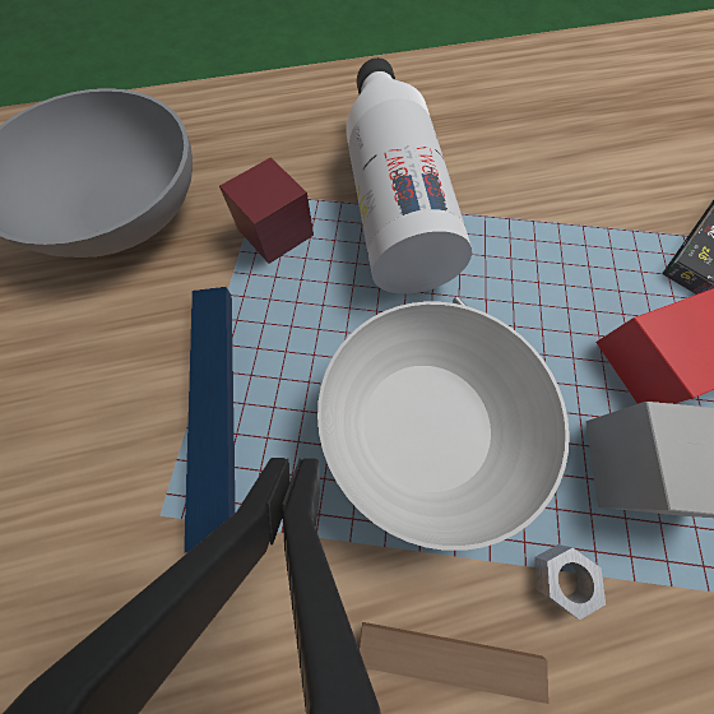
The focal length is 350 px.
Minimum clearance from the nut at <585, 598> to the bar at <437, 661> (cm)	2
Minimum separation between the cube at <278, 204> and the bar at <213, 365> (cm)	3
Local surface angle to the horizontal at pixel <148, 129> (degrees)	56
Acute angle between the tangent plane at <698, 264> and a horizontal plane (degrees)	1
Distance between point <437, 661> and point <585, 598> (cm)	8
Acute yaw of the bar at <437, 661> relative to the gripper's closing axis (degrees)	7
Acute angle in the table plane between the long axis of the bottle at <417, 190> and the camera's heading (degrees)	8
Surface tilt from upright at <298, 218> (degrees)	0
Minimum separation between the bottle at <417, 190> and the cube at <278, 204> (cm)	3
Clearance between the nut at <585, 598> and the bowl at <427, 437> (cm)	4
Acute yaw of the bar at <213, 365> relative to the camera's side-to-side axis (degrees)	82
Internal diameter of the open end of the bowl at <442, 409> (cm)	11
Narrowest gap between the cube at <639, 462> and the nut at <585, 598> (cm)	3
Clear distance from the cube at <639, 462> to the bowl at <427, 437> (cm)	4
